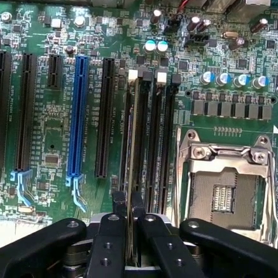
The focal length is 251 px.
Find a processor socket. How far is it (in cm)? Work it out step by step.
Pixel: (224, 192)
Endpoints: (175, 184), (275, 191)
Apparent size = √((275 − 175)² + (191 − 184)²) = 100 px
Actual size ≈ 7.5 cm
Distance = focal length × actual size ÷ apparent size = 251 × 7.5 ÷ 100 = 18.8 cm
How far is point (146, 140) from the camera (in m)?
0.190
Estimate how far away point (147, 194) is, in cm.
19.0
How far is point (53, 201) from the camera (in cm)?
19.5
